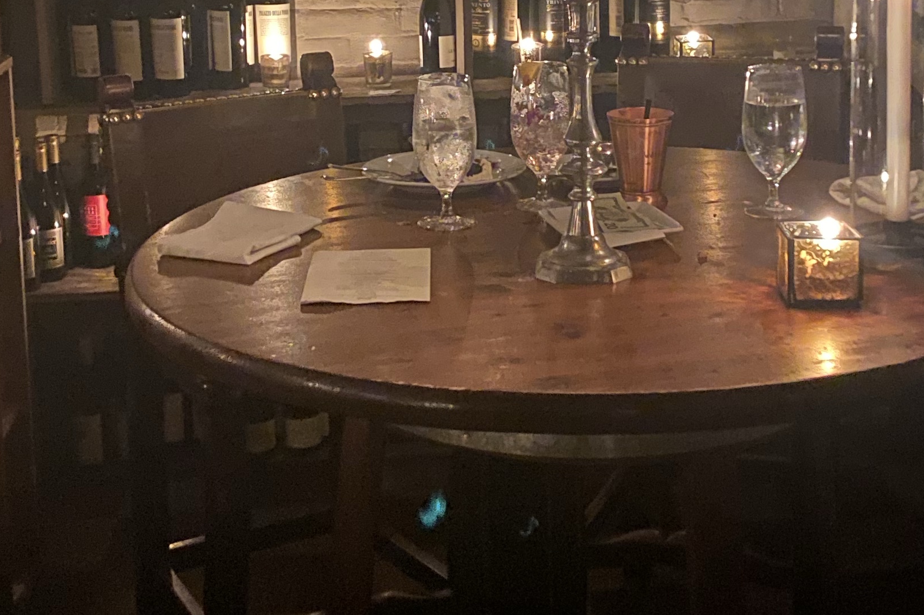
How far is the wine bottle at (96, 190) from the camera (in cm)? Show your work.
Endpoints: (91, 114), (102, 267)
Real size ~ 37.6 cm
Apparent size = sqrt((102 - 91)**2 + (267 - 114)**2) = 153 px
Focal length ~ 1590 px
Distance = focal length * real size / apparent size = 1590 * 37.6 / 153 = 390.7 cm
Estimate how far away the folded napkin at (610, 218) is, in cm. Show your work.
Endpoints: (538, 204), (678, 233)
Real size ~ 21.4 cm
Apparent size = sqrt((678 - 538)**2 + (233 - 204)**2) = 143 px
Distance = focal length * real size / apparent size = 1590 * 21.4 / 143 = 237.9 cm
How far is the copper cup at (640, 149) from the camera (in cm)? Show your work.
Endpoints: (641, 106), (642, 201)
Real size ~ 14.9 cm
Apparent size = sqrt((642 - 641)**2 + (201 - 106)**2) = 95 px
Distance = focal length * real size / apparent size = 1590 * 14.9 / 95 = 249.4 cm
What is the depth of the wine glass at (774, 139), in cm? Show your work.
Endpoints: (774, 61), (774, 219)
Real size ~ 22.5 cm
Apparent size = 219 - 61 = 158 px
Distance = focal length * real size / apparent size = 1590 * 22.5 / 158 = 226.4 cm
